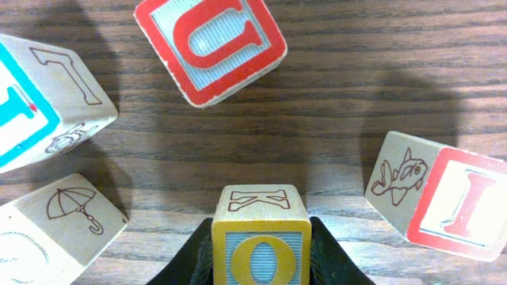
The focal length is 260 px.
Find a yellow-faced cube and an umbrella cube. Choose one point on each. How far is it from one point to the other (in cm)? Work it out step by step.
Yellow-faced cube: at (261, 228), depth ≈ 7.4 cm
Umbrella cube: at (62, 222), depth ≈ 8.2 cm
Difference across the image ≈ 6.4 cm
Depth difference = 8.2 - 7.4 = 0.8 cm
Distance = sqrt(difference across the image^2 + depth difference^2) = sqrt(6.4^2 + 0.8^2) = 6.4 cm
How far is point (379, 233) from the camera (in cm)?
10.8
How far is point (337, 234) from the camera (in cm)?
10.8
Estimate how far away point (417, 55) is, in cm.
9.3
